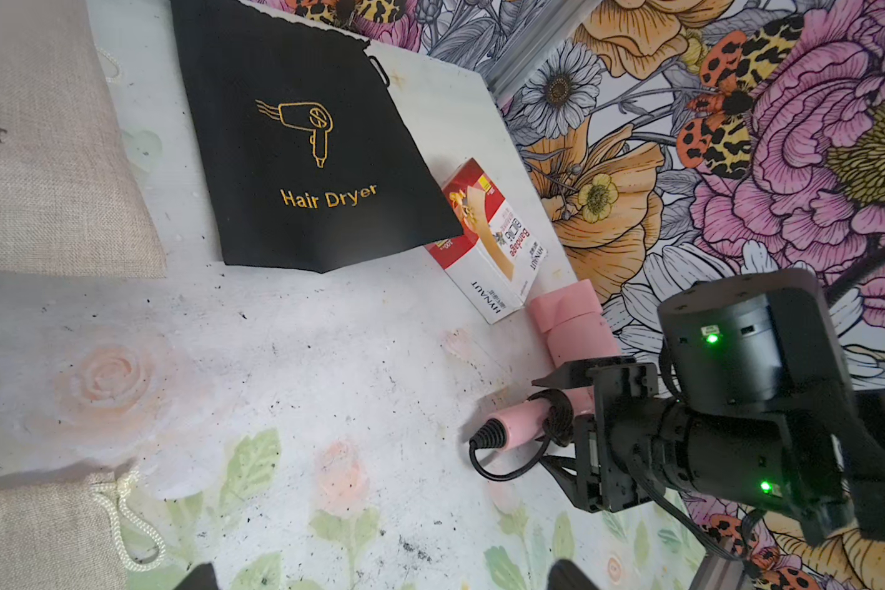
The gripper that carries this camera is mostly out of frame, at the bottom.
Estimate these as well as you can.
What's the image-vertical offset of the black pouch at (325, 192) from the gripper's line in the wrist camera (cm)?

up by 3.7 cm

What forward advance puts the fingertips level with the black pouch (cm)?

32.7 cm

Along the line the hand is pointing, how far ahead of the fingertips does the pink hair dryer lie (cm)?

38.0 cm

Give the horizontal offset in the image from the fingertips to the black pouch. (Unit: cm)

left by 5.6 cm

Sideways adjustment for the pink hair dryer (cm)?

right by 20.1 cm

